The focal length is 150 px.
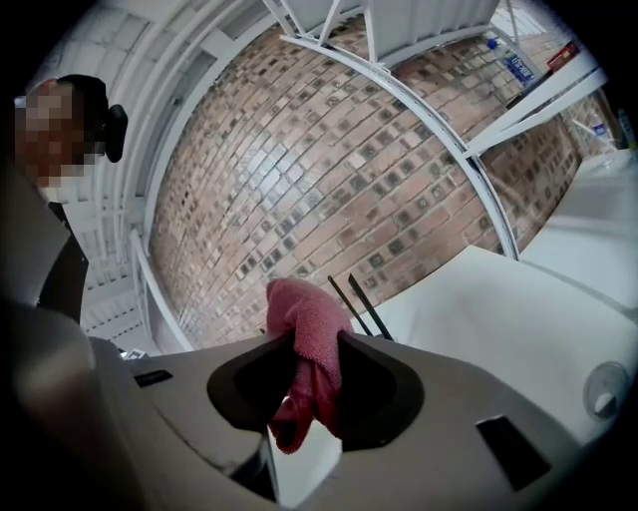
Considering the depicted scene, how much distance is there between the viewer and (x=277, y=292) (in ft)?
0.378

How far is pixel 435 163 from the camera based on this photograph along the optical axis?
0.374 meters

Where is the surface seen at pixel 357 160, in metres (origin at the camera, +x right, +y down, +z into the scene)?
(0.135, -0.329, 0.454)

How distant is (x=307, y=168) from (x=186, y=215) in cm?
91.7

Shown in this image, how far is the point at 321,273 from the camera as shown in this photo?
0.590 meters

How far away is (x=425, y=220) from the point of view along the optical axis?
0.429 meters

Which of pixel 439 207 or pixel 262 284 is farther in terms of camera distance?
pixel 262 284

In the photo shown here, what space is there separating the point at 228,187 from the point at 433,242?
911mm

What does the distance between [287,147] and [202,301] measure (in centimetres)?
118.9

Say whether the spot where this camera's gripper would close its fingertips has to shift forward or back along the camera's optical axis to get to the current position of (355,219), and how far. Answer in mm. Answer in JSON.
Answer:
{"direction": "forward", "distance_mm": 396}

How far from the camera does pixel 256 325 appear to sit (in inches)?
31.50

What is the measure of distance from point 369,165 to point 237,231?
641 millimetres

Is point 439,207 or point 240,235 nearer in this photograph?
point 439,207

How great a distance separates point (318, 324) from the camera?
0.295 feet

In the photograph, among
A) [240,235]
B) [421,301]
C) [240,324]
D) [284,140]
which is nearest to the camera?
[421,301]

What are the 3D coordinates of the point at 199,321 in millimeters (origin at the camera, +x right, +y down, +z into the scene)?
(-1060, 587, 1093)

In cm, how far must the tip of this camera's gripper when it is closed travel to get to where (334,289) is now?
49.1

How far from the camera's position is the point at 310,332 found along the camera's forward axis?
0.287 ft

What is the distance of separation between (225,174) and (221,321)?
0.967 metres

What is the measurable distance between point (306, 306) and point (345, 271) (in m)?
0.472

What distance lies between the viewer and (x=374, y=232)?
0.492 metres

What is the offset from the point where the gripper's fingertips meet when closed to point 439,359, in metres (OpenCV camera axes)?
(0.059, -0.009, -0.060)

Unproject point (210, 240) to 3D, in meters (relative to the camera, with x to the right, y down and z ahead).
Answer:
(-0.627, -0.098, 0.776)

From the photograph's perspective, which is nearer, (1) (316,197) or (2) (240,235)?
(1) (316,197)

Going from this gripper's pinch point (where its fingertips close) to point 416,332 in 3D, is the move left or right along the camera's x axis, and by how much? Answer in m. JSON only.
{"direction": "right", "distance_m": 0.245}

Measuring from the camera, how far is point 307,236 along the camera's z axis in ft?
1.882

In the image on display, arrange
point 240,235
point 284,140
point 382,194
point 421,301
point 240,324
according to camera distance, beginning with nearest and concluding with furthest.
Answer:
point 421,301 < point 382,194 < point 284,140 < point 240,235 < point 240,324
